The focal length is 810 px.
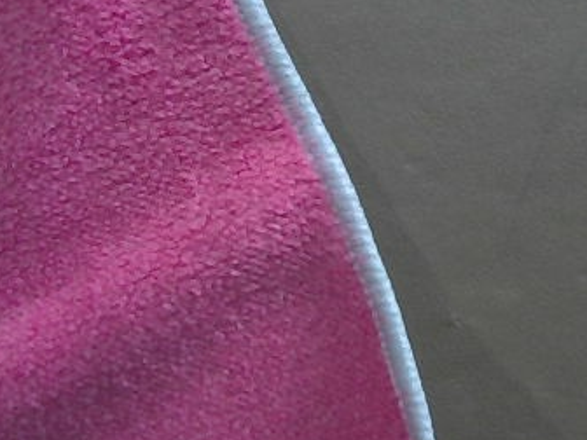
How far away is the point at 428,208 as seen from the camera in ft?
0.597

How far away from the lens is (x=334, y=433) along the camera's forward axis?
186mm

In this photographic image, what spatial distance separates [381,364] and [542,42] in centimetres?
8.1

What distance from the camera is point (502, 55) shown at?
0.178m

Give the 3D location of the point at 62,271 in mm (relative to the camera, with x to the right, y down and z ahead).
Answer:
(-54, 12, 195)

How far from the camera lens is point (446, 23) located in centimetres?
18.0

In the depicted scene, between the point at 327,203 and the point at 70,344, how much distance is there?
68mm

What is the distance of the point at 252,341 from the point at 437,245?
0.156ft

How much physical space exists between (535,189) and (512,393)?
0.046 metres

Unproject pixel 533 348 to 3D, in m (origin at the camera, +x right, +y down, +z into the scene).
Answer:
(0.054, 0.029, 0.178)

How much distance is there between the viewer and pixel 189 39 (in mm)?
189

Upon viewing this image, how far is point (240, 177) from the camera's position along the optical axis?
0.187 m

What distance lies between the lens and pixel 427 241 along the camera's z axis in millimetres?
182

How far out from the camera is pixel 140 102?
0.192 m

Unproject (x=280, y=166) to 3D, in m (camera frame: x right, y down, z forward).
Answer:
(-0.003, -0.012, 0.185)

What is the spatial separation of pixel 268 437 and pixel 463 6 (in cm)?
10.8

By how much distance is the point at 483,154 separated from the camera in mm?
179
